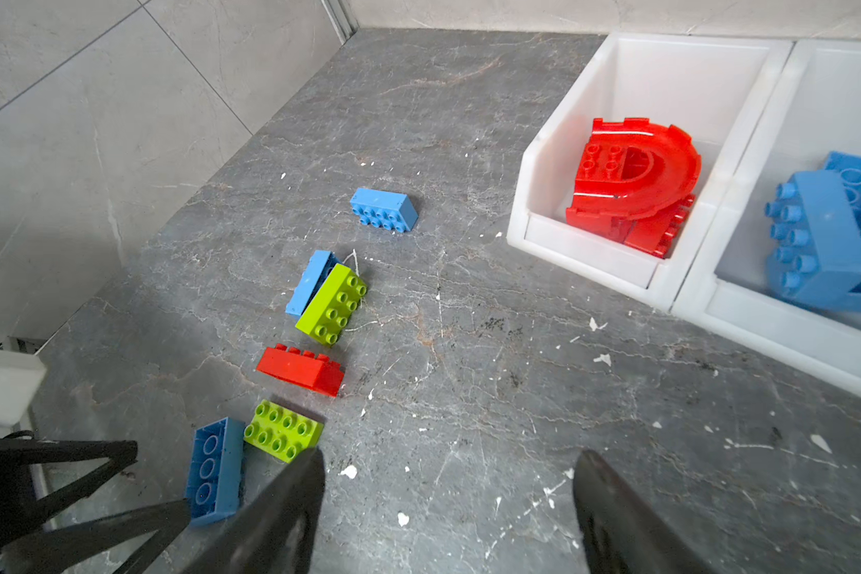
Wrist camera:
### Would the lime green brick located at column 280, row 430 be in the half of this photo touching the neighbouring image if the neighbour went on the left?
yes

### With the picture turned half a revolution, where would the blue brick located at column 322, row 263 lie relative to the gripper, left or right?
right

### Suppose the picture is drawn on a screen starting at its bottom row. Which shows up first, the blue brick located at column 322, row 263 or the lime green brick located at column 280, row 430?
the lime green brick

